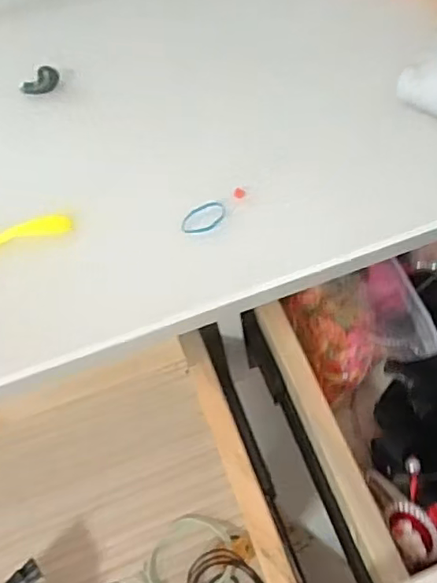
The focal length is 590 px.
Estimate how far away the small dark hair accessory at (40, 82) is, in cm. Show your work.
Opposite edges: (25, 95), (54, 67)
Physical size ≈ 2.9 cm
Apparent size = √((54 - 25)² + (95 - 67)²) = 40 px
Depth = focal length · physical size / apparent size = 590 · 2.9 / 40 = 42.8 cm
